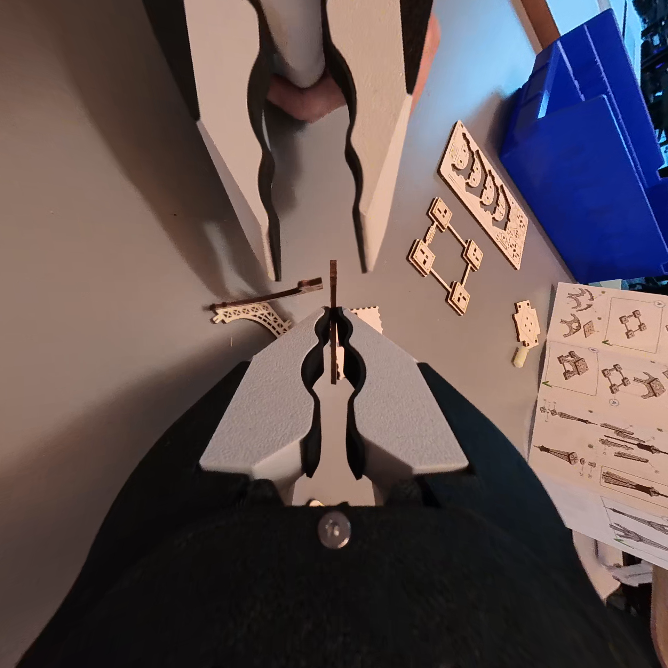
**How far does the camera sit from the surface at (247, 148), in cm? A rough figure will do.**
roughly 11 cm

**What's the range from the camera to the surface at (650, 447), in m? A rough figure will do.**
roughly 0.28 m

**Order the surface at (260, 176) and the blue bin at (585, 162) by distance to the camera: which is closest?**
the surface at (260, 176)

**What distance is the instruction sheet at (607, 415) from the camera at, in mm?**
roughly 304 mm

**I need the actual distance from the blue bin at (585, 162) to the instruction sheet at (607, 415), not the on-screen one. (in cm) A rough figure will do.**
roughly 28 cm

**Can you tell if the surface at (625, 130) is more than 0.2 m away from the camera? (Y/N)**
Y

